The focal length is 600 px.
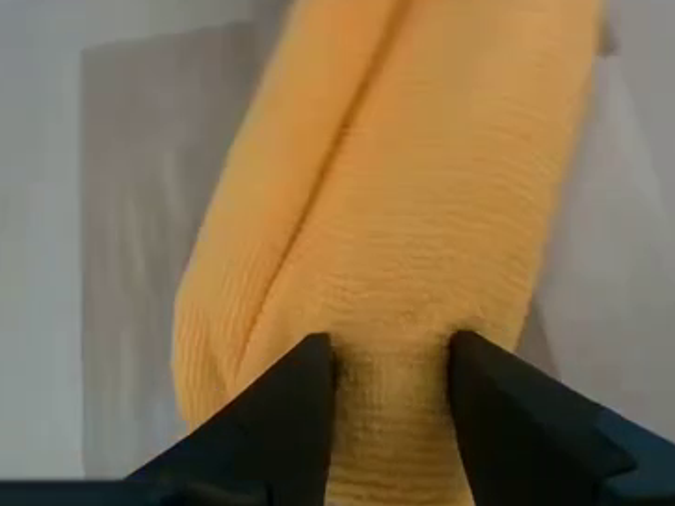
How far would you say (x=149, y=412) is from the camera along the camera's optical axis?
0.13m

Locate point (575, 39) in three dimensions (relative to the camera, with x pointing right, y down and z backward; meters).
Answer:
(0.052, -0.046, -0.132)

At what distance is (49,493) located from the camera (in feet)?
0.11

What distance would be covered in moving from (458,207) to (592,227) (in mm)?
41

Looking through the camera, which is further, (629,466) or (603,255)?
(603,255)

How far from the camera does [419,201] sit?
115 millimetres

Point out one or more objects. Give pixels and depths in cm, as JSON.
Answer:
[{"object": "roll", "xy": [417, 194], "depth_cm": 11.6}]

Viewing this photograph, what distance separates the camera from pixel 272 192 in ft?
0.40

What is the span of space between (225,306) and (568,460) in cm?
7.2

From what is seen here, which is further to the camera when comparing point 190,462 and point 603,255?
point 603,255

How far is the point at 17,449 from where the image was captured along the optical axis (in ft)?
0.43

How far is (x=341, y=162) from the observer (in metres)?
0.12

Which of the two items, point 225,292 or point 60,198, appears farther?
point 60,198

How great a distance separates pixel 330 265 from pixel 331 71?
0.04 metres

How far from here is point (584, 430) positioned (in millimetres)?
68

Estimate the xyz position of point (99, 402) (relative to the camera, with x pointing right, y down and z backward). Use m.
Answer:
(-0.054, 0.034, -0.134)

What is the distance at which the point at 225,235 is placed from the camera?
0.12 meters

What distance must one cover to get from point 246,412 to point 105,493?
3.9 centimetres
